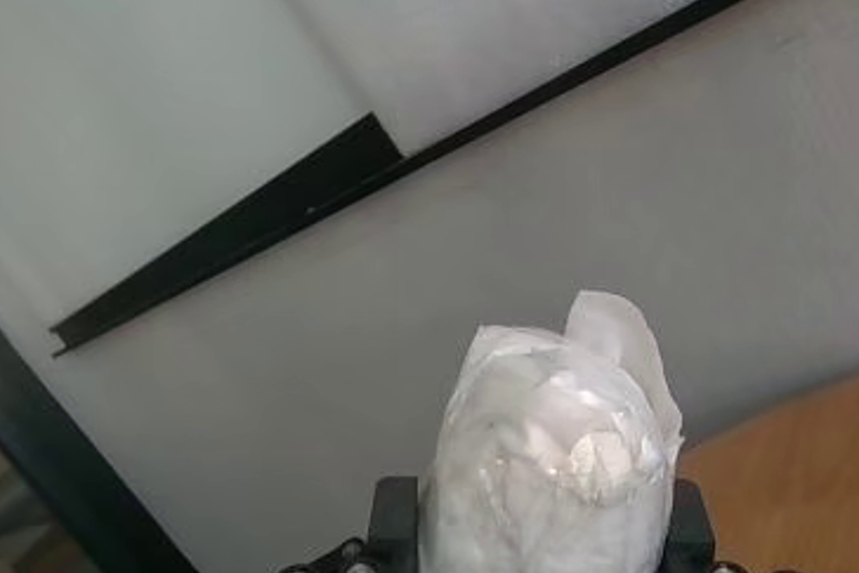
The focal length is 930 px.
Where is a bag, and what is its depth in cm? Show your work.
Location: (558, 451)
Opposite edges: (427, 483), (664, 534)
Size in the image = √((664 − 427)² + (534 − 483)²) = 242 px
Actual size ≈ 4.2 cm
Depth = focal length × actual size / size in the image = 930 × 4.2 / 242 = 16.1 cm
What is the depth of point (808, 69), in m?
0.50
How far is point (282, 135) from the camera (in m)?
0.86
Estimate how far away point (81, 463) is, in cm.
212.4
